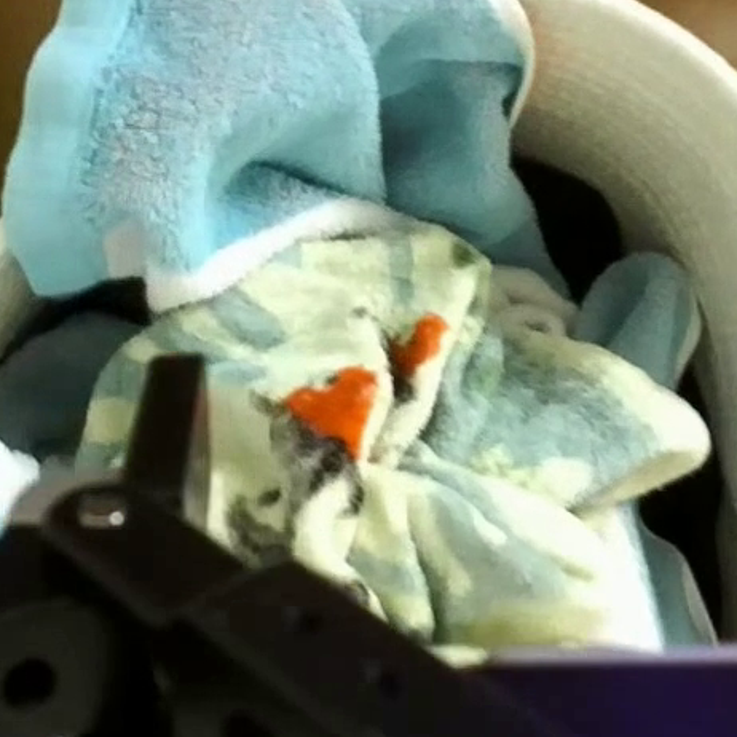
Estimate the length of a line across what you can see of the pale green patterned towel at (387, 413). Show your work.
True size ≈ 16.1 cm
Edges: (174, 311), (607, 519)
Size in the image = √((607 - 174)² + (519 - 311)²) = 480 px
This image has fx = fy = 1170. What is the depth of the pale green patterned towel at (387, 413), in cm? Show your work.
Depth = focal length × true size / size in the image = 1170 × 16.1 / 480 = 39.2 cm
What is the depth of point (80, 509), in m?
0.114
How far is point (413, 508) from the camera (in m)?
0.346
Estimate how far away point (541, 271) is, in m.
0.477
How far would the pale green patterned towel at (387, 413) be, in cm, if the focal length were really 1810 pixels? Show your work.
Depth = focal length × true size / size in the image = 1810 × 16.1 / 480 = 60.7 cm
